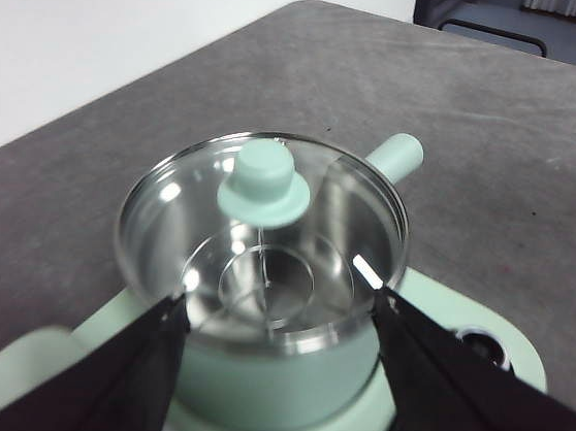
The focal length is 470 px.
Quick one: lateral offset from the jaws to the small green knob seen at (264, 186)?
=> 9 mm left.
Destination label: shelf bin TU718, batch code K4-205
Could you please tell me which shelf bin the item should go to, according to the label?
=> TU718
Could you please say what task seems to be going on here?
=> Placing or removing a pot lid
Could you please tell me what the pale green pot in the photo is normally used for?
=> It is normally used for cooking or heating food.
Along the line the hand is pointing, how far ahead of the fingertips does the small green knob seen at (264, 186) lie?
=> 109 mm.
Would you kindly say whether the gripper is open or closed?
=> The gripper is open, with its two fingers spread apart.
